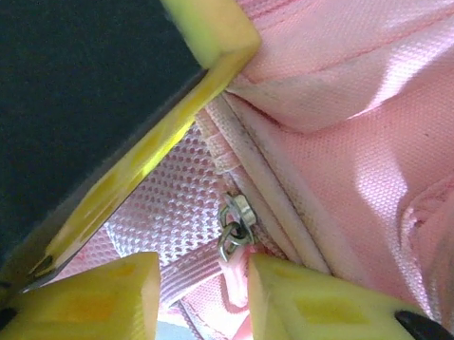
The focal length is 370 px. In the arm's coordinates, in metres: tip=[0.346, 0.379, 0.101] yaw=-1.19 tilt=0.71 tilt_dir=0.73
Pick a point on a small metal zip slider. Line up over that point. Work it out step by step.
Small metal zip slider: pixel (235, 222)
Going straight down, the gripper lands at: (211, 268)
Offset right in the picture ≈ 0.008 m
Offset up in the picture ≈ 0.012 m
Picture right, in the arm's axes = (cos(yaw), sin(yaw)) = (cos(-1.19), sin(-1.19)) = (0.372, -0.928)
Picture up, in the arm's axes = (-sin(yaw), cos(yaw)) = (0.928, 0.372)
Move = offset right * picture right + offset up * picture up = 0.008 * (0.372, -0.928) + 0.012 * (0.928, 0.372) = (0.014, -0.003) m
Goal = tip + move = (0.346, 0.379) + (0.014, -0.003) = (0.360, 0.376) m
Distance to move = sqrt(0.014^2 + (-0.003)^2) = 0.014 m
Lined up before moving (within 0.02 m)? 0.014 < 0.02, so yes
